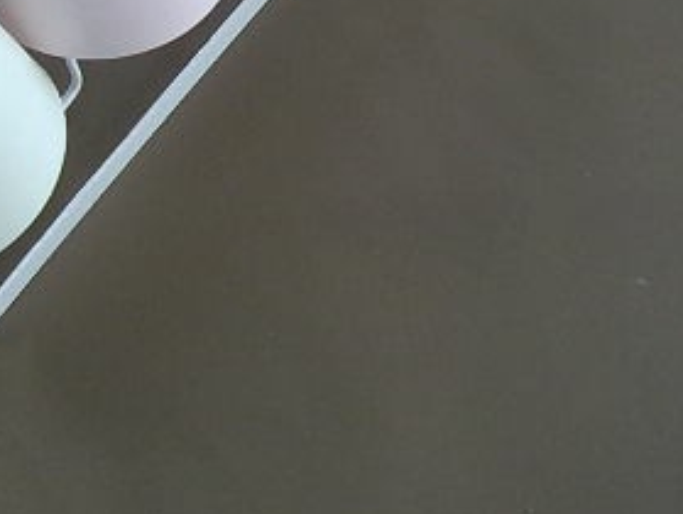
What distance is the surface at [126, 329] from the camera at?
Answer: The depth is 15.3 inches.
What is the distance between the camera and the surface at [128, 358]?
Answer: Looks like 15.2 inches.
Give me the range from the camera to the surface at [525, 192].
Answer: Around 15.7 inches.
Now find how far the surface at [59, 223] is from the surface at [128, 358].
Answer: About 2.0 inches apart.
